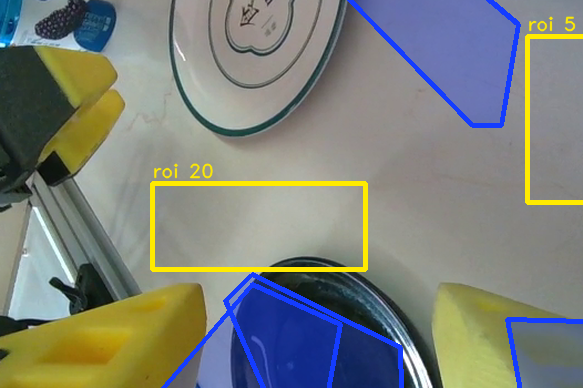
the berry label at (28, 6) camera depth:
15 inches
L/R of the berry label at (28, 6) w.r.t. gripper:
Left
